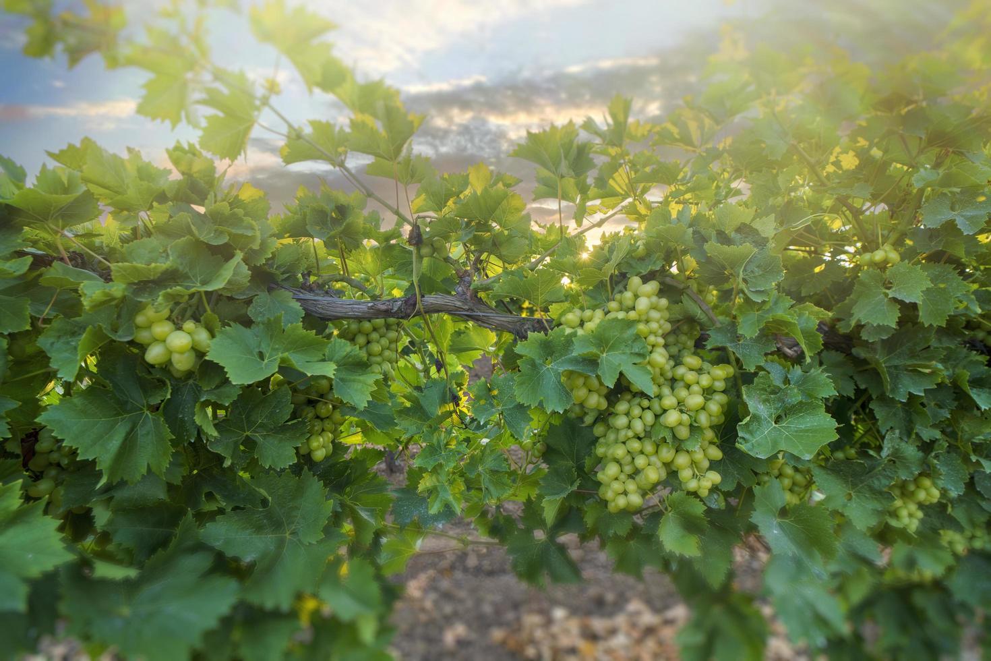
Range to the unripe grape bunch near (658, 412)? Give it in cm.
=> Around 61.6 cm
Range to the vine leaf near (278, 537)? Give it in cm.
=> Around 58.4 cm
Is the vine leaf near (278, 537) small enough across to fit a 8.4 cm opening? Return a boolean.
=> False
Compute the real length of the unripe grape bunch near (658, 412). Give it in cm.
=> Around 22.7 cm
What would you say the width of the unripe grape bunch near (658, 412) is? Give it in cm.
=> Around 15.7 cm
